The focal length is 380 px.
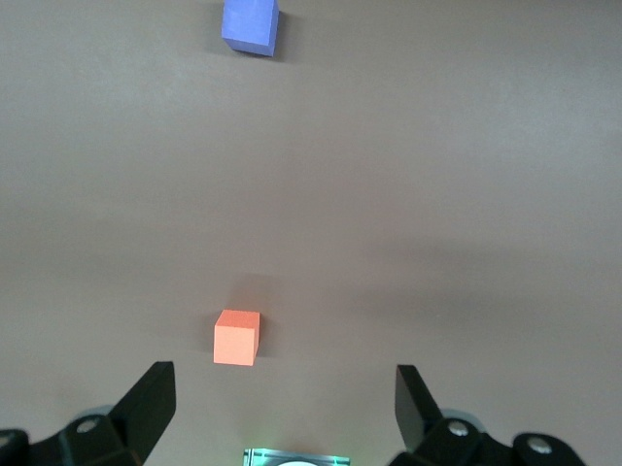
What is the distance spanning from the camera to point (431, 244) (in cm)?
59.3

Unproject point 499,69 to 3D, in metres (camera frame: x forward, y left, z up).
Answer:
(0.532, -0.265, 0.236)

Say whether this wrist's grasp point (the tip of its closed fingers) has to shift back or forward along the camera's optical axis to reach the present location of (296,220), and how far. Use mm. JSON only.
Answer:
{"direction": "forward", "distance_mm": 418}

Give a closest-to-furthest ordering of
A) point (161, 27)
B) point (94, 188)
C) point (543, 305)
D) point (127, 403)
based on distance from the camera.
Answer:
point (127, 403) → point (161, 27) → point (94, 188) → point (543, 305)

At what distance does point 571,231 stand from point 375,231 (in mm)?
312

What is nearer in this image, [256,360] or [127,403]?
[127,403]

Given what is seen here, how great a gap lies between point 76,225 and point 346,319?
1.485 ft

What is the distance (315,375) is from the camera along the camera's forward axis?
2.126ft

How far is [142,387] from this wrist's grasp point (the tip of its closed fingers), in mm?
61

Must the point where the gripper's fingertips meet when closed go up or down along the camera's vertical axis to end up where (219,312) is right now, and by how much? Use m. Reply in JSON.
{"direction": "down", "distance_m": 0.068}

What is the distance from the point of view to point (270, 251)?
59.3 centimetres

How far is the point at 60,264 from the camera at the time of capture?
594mm

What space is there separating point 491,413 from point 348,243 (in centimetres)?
41.3

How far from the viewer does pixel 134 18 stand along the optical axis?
510 mm

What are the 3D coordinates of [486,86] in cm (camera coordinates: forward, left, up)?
(53.7, -24.9, 21.3)

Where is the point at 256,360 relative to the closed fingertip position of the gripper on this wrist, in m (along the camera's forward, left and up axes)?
(0.477, 0.087, -0.156)

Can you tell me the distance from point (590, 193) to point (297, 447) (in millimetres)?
653

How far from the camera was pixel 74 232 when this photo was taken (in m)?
0.582

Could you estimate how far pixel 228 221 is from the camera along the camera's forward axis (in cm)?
58.1

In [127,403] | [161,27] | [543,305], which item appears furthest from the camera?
[543,305]

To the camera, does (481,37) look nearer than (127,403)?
No

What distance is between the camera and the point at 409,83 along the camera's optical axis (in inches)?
21.06

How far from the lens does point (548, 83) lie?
1.761 ft

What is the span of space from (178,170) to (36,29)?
262mm

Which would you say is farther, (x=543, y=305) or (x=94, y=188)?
(x=543, y=305)

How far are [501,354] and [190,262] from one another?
0.543m

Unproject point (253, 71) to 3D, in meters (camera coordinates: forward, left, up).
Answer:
(0.529, 0.085, 0.231)
